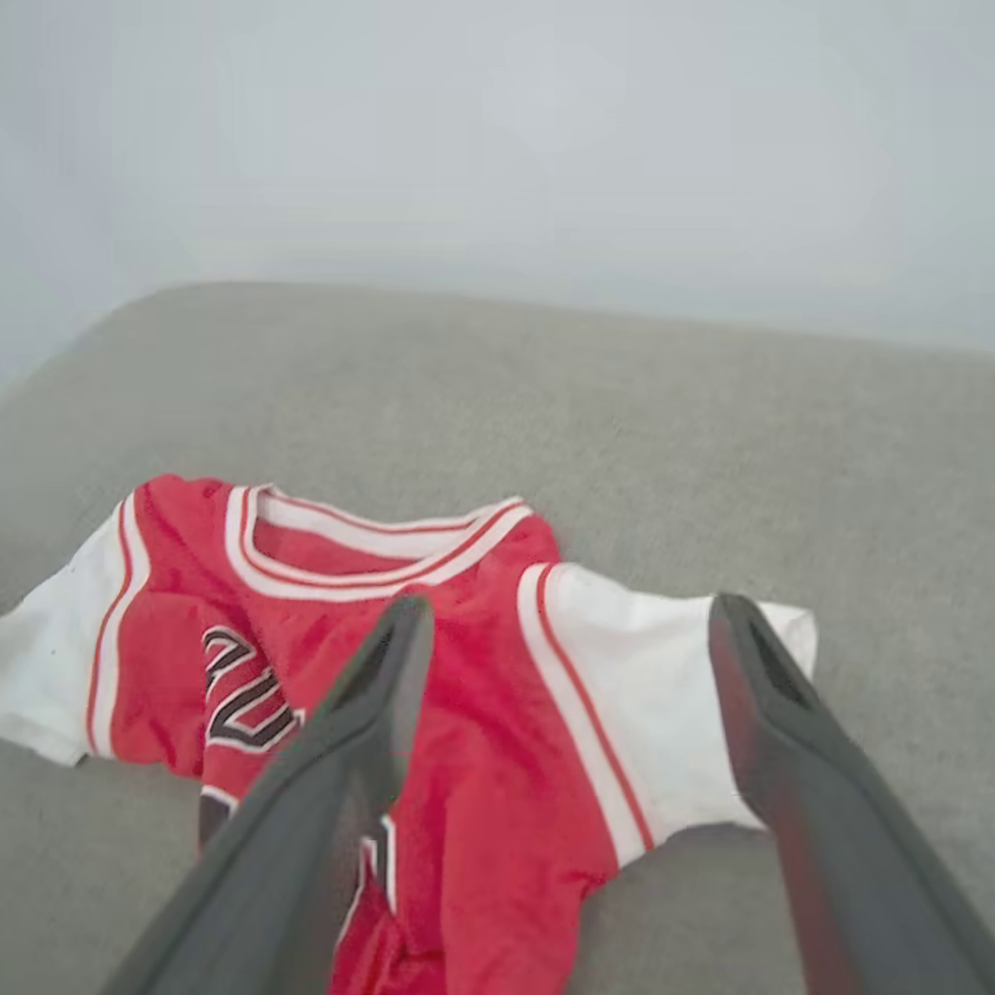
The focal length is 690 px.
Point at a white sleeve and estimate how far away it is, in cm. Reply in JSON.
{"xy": [618, 640], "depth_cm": 25.4}
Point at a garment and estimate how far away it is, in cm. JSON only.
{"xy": [163, 661], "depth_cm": 29.9}
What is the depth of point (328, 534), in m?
0.34
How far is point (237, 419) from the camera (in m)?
0.44
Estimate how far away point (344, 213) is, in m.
0.65
